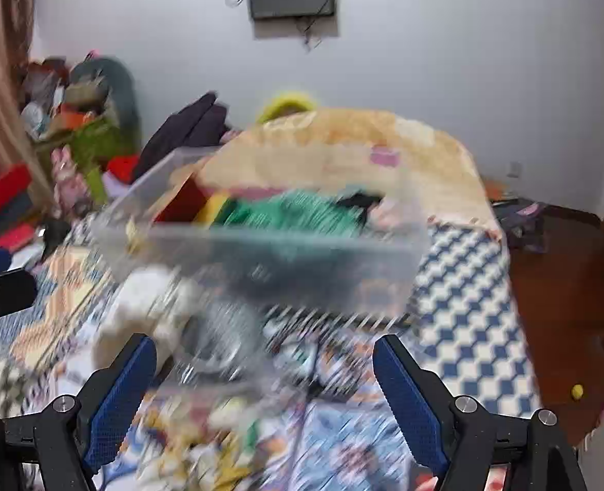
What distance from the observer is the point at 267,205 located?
25.8cm

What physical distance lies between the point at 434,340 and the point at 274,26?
156.7 centimetres

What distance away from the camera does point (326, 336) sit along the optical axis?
220mm

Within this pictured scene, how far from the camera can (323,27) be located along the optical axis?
49.43 inches

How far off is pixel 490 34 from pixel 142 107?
1953 millimetres

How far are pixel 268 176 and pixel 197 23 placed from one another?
1.504 m

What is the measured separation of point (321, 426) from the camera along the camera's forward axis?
165mm

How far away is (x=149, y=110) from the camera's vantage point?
1593 millimetres

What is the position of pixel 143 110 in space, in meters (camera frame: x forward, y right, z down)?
(1.593, -0.911, -0.819)

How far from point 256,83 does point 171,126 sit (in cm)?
71.5

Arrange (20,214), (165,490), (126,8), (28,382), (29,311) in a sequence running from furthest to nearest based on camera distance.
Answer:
(126,8), (20,214), (29,311), (28,382), (165,490)

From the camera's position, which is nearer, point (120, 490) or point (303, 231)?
point (120, 490)

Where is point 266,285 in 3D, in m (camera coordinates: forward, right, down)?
(0.225, -0.025, 0.028)

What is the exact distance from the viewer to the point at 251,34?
1310mm

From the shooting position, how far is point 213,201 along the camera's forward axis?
0.989 ft

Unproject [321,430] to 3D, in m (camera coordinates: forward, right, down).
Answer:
(0.163, 0.014, 0.107)

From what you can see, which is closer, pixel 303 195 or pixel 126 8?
pixel 303 195

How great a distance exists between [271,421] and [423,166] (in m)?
0.715

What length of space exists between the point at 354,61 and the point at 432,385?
157.9 cm

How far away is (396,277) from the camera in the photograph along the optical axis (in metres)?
0.200

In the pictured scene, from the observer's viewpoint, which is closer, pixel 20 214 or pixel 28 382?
pixel 28 382

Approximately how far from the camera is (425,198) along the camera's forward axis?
615 mm

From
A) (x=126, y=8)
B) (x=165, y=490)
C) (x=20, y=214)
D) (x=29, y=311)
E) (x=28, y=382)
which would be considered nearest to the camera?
(x=165, y=490)
